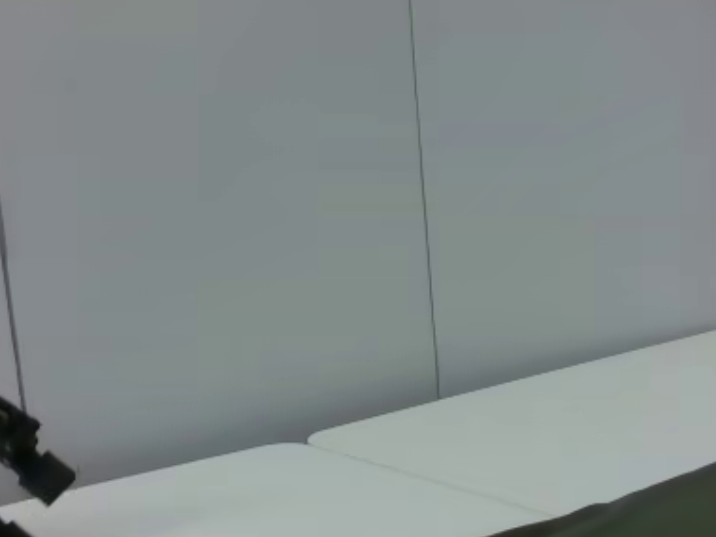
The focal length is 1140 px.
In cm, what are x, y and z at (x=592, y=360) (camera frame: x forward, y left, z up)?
(119.2, -24.4, -9.6)

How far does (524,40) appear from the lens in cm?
112.1

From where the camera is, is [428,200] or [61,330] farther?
[428,200]

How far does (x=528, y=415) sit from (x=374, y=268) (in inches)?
7.85

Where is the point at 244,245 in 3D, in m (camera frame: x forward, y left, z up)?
(0.982, 0.098, 0.020)

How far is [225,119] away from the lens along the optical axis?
3.168 ft

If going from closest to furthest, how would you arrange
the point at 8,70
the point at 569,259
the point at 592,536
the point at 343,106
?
the point at 592,536 < the point at 8,70 < the point at 343,106 < the point at 569,259

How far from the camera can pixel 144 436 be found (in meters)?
0.935

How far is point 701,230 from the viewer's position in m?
1.258

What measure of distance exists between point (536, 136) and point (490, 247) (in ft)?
0.394

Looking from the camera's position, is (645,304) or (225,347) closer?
(225,347)

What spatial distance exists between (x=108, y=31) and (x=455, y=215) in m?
0.372

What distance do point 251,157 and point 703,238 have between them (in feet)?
1.799

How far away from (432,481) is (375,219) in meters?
0.323

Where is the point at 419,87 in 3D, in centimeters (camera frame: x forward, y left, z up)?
(106.5, -5.7, 16.7)

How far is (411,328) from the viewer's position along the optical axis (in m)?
1.078

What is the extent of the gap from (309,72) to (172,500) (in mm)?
400

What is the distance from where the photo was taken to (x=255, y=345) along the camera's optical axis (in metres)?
0.990

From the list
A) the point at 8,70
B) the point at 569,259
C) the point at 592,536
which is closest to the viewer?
the point at 592,536

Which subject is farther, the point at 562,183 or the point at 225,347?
the point at 562,183

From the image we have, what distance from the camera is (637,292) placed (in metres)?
1.221

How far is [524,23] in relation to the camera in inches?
44.06

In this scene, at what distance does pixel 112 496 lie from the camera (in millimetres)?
829
